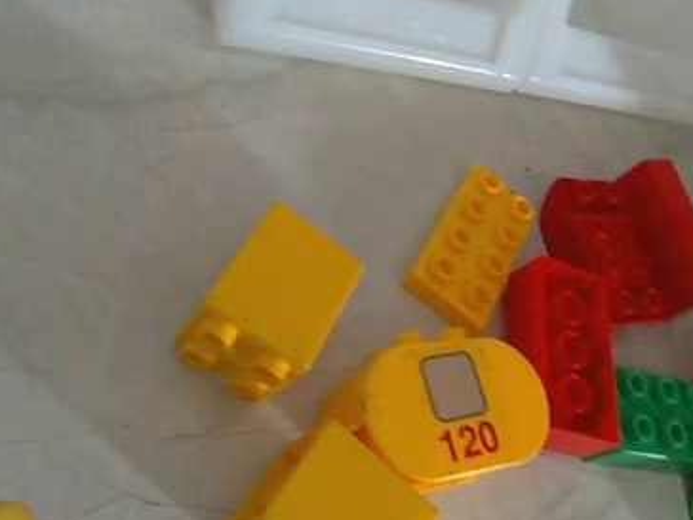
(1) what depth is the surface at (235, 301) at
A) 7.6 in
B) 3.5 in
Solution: A
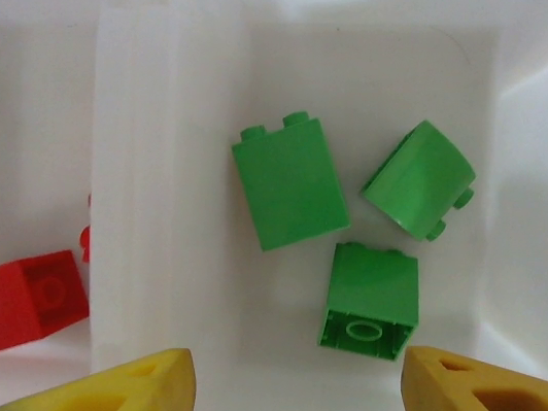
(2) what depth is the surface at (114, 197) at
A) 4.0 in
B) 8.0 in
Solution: A
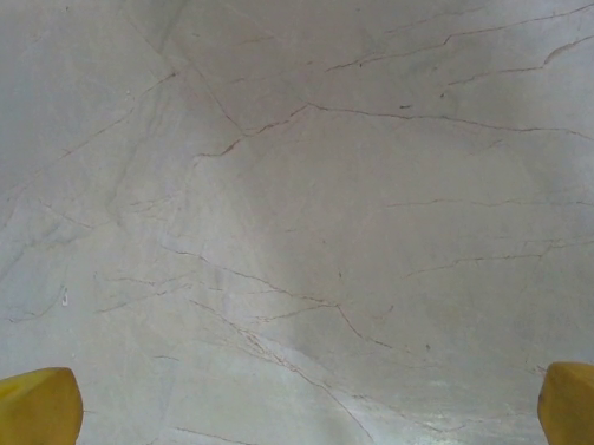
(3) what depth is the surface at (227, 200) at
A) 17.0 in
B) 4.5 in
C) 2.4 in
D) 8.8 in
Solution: D
